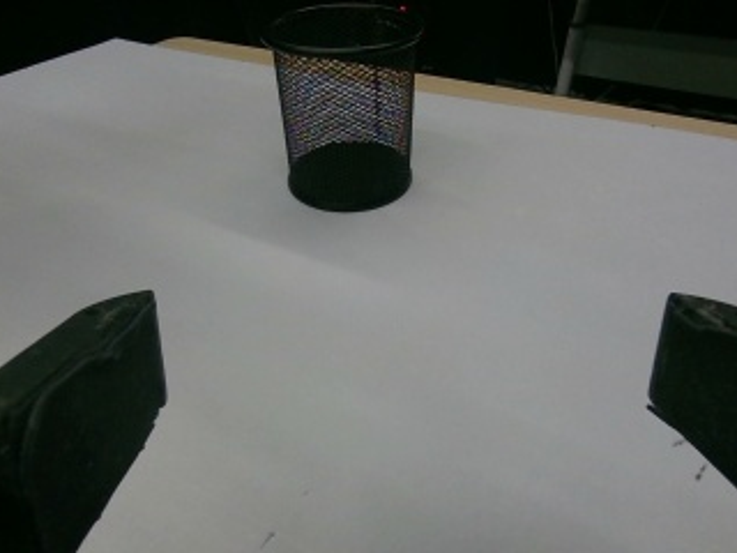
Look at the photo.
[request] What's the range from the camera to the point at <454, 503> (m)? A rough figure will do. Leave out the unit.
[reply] 0.17
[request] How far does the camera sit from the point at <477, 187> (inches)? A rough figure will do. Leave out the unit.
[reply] 13
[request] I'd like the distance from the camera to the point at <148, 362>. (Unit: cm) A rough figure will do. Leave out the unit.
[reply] 8
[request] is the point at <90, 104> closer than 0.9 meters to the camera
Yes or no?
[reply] yes
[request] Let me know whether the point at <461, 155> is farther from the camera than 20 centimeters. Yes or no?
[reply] yes
